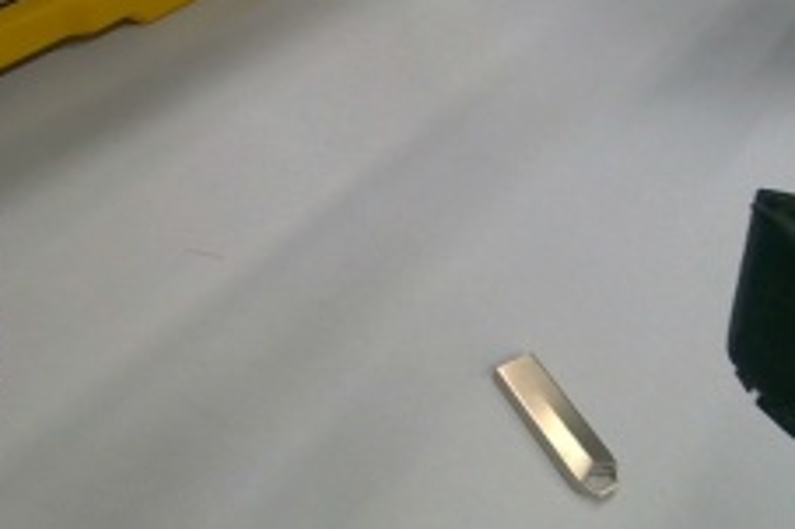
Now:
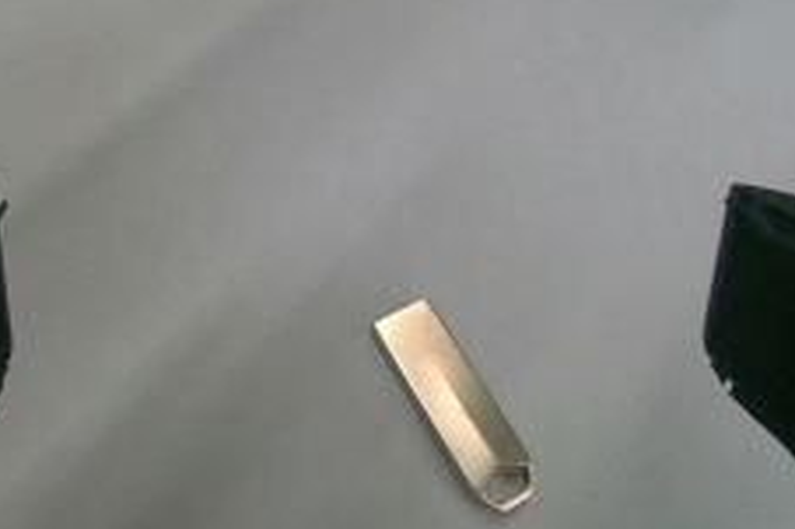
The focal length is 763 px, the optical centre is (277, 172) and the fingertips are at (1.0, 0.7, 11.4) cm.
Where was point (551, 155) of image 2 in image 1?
[611, 259]
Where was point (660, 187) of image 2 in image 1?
[692, 284]
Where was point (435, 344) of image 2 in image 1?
[540, 383]
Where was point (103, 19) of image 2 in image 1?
[278, 155]
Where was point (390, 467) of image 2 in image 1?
[512, 466]
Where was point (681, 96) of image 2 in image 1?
[702, 219]
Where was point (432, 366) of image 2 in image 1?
[540, 397]
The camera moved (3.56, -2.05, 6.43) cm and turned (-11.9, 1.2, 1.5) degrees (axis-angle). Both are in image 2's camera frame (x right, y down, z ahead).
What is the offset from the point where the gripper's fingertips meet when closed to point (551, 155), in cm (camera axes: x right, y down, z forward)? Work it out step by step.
In image 1: (611, 259)
Lens distortion: small
Corrected for the turn = (611, 259) rotated by (11.9, -1.2, -1.5) degrees = (592, 91)
Shift in y = 91 − 155 = -64 px
Pixels from centre = 91 − 172 = -81 px
Depth = (focal length × move down − pixels from centre × move ahead) ÷ shift = (763 × (-2.05) − (-81) × 6.43) ÷ (-64) = (-1564.15 − (-520.83)) ÷ (-64) = -1043.32 ÷ (-64) = 16.3 cm
Right of the camera = (x − centre x) × depth ÷ focal length = (551 − 277) × 16.3 ÷ 763 = 5.9 cm
Down from the camera = (y − centre y) × depth ÷ focal length = (155 − 172) × 16.3 ÷ 763 = -0.4 cm
From the fingertips = (right, down, depth) − fingertips = (5.9, -0.4, 16.3) − (1.0, 0.7, 11.4) = (4.9, -1.1, 4.9) cm
Between the fingers? no
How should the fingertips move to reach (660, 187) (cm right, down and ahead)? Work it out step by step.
In image 1: (692, 284)
Lens distortion: small
Corrected for the turn = (692, 284) rotated by (11.9, -1.2, -1.5) degrees = (669, 114)
Shift in y = 114 − 187 = -73 px
Pixels from centre = 114 − 172 = -58 px
Depth = (focal length × move down − pixels from centre × move ahead) ÷ shift = (763 × (-2.05) − (-58) × 6.43) ÷ (-73) = (-1564.15 − (-372.94)) ÷ (-73) = -1191.21 ÷ (-73) = 16.3 cm
Right of the camera = (x − centre x) × depth ÷ focal length = (660 − 277) × 16.3 ÷ 763 = 8.2 cm
Down from the camera = (y − centre y) × depth ÷ focal length = (187 − 172) × 16.3 ÷ 763 = 0.3 cm
From the fingertips = (right, down, depth) − fingertips = (8.2, 0.3, 16.3) − (1.0, 0.7, 11.4) = (7.2, -0.4, 4.9) cm
Between the fingers? no
